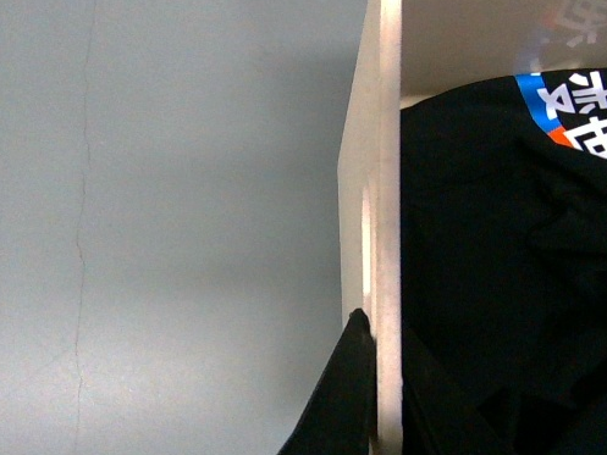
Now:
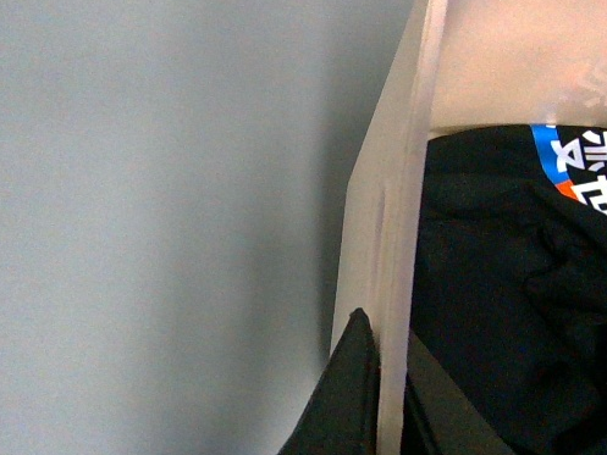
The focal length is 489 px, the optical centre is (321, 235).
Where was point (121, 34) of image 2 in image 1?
[51, 76]
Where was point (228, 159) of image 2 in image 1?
[175, 175]
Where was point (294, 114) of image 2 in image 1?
[230, 120]
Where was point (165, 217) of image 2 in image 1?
[126, 241]
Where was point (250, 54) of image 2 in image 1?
[178, 72]
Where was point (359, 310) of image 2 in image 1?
on the gripper
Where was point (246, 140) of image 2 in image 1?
[188, 154]
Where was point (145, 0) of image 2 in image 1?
[68, 40]
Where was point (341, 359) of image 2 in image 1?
on the gripper
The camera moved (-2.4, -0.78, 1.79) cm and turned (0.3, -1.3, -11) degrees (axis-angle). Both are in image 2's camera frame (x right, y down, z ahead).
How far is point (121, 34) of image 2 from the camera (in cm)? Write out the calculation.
Match in image 1: (51, 76)
Lens distortion: small
Without the rotation = (51, 76) rotated by (-0.3, 1.3, 11) degrees = (100, 34)
Disparity in x = 100 - 121 = -21 px
Pixels from centre = 100 - 321 = -221 px
Depth = (focal length * move right - pixels from centre * move ahead) / disparity = (489 * (-2.4) - (-221) * 1.79) / (-21) = (-1173.6 - (-395.59)) / (-21) = -778.01 / (-21) = 37.0 cm
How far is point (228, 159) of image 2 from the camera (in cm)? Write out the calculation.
Match in image 1: (175, 175)
Lens distortion: small
Without the rotation = (175, 175) rotated by (-0.3, 1.3, 11) degrees = (201, 152)
Disparity in x = 201 - 228 = -27 px
Pixels from centre = 201 - 321 = -120 px
Depth = (focal length * move right - pixels from centre * move ahead) / disparity = (489 * (-2.4) - (-120) * 1.79) / (-27) = (-1173.6 - (-214.8)) / (-27) = -958.8 / (-27) = 35.5 cm
